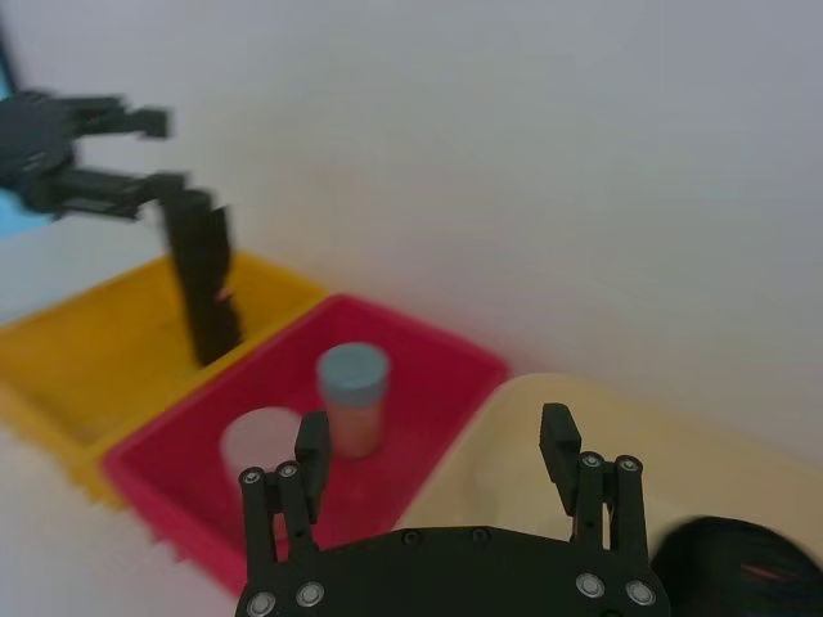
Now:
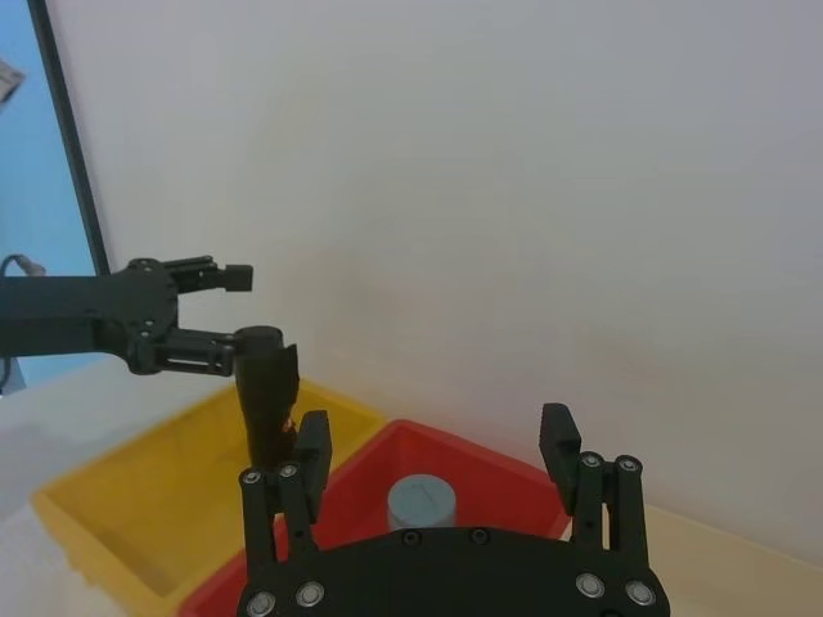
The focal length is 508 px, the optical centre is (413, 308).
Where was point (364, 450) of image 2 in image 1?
[298, 320]
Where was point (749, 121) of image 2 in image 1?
out of view
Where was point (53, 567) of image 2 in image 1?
out of view
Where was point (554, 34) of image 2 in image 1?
out of view
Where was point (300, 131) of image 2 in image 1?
out of view
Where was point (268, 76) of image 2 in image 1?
out of view
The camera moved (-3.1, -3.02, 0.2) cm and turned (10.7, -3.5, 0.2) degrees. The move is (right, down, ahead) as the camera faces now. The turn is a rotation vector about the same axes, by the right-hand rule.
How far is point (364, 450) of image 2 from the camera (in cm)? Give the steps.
Match in image 1: (298, 320)
Lens distortion: small
With the camera's turn undone = (298, 320) rotated by (-10.7, 3.5, -0.2) degrees = (328, 416)
Disparity in x = 328 - 364 = -36 px
Pixels from centre = 328 - 413 = -85 px
Depth = (focal length · move right - pixels from centre · move ahead) / disparity = (508 · (-3.1) - (-85) · 0.2) / (-36) = (-1574.8 - (-17)) / (-36) = -1557.8 / (-36) = 43.3 cm
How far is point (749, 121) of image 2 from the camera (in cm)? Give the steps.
Match in image 1: out of view, so can't triangulate
Estimated depth ≈ 28.8 cm
